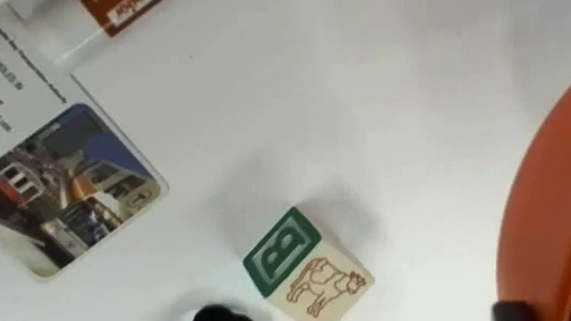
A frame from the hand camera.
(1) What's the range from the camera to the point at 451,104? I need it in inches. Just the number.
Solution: 11.7
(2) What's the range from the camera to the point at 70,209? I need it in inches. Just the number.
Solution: 10.6
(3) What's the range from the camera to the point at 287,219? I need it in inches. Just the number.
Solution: 11.5
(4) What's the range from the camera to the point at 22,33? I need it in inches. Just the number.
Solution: 9.8
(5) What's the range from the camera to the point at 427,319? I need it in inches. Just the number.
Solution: 13.1
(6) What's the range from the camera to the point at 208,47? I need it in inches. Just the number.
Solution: 10.4
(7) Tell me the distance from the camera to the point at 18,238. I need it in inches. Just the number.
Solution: 10.6
